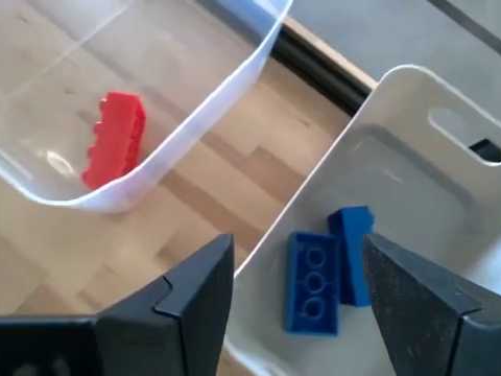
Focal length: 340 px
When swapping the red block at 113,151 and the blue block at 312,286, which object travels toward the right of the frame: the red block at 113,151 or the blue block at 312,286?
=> The red block.
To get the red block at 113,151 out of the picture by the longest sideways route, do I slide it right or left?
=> Right.
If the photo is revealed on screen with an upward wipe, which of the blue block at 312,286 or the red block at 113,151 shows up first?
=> The blue block.
